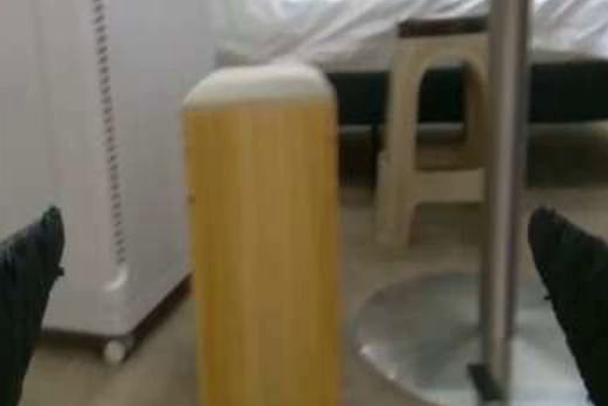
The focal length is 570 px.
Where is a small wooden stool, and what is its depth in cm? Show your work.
Location: (262, 125)
Edges: (193, 246), (339, 238)
Size in pixels = √((339 − 193)² + (246 − 238)²) = 146 px
True size ≈ 23.2 cm
Distance from the camera = focal length × true size / size in pixels = 570 × 23.2 / 146 = 90.6 cm
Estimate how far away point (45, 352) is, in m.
1.21
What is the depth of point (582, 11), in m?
1.80
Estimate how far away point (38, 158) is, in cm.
110.3
